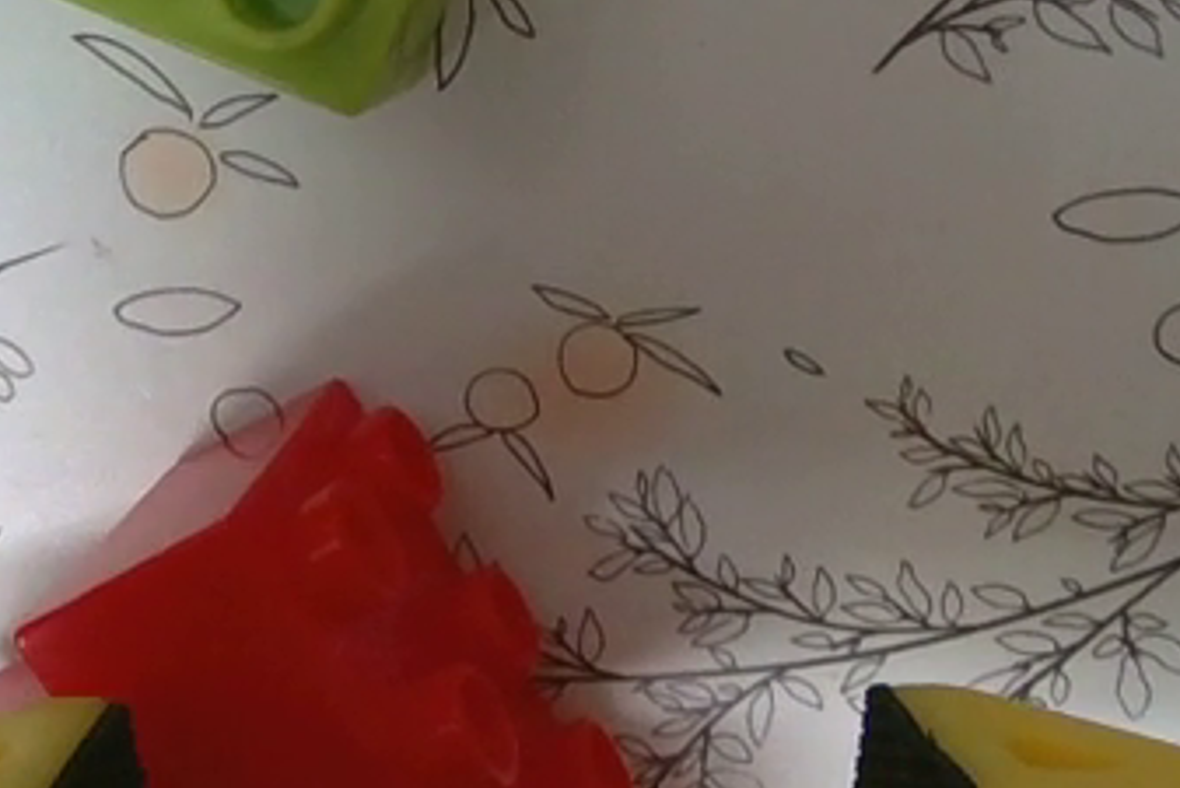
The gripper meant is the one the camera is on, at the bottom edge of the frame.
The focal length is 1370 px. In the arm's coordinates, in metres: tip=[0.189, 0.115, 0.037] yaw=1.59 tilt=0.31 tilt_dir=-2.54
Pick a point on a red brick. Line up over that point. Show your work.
Red brick: pixel (372, 691)
Going straight down, the gripper lands at: (500, 754)
Error right in the image ≈ -0.008 m
Error up in the image ≈ 0.006 m
Image right, in the arm's axes = (cos(yaw), sin(yaw)) = (cos(1.59), sin(1.59)) = (-0.019, 1.000)
Image up, in the arm's axes = (-sin(yaw), cos(yaw)) = (-1.000, -0.019)
Move = error right · image right + error up · image up = -0.008 · (-0.019, 1.000) + 0.006 · (-1.000, -0.019) = (-0.006, -0.008) m
Goal = tip + move = (0.189, 0.115) + (-0.006, -0.008) = (0.183, 0.107) m
Distance to move = √((-0.006)² + (-0.008)²) = 0.010 m
Lined up to begin with (within 0.02 m)? 0.010 < 0.02, so yes
